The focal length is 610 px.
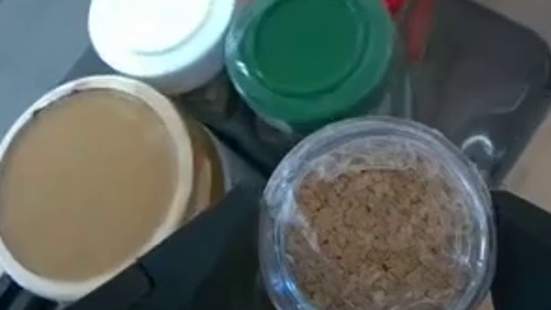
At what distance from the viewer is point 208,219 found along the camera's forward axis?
0.093 metres

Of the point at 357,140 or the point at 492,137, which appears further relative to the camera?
the point at 492,137

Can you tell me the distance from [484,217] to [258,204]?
36 mm

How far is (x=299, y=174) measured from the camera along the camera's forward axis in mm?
97

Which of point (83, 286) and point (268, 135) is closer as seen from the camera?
point (83, 286)

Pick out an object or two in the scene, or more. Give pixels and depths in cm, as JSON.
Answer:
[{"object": "green-lidded jar", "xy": [312, 43], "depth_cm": 15.7}, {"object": "white-lidded jar", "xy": [163, 4], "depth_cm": 17.1}, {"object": "tan-lidded jar", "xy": [84, 178], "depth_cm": 16.1}]

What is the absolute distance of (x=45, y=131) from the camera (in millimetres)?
167

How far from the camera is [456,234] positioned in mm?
91

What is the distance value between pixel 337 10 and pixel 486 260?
3.42 inches

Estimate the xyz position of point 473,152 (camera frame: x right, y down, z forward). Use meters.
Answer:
(0.082, -0.001, 0.247)

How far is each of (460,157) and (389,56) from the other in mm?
65

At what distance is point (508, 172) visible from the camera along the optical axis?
242 millimetres

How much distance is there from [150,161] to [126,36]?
39 mm

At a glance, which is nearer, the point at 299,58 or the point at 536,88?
the point at 299,58

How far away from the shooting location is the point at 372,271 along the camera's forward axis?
0.302 feet

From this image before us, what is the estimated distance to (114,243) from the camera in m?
0.154

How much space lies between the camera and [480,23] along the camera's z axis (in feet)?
0.848

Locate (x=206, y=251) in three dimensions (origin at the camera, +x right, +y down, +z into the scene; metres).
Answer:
(-0.009, 0.012, 0.081)
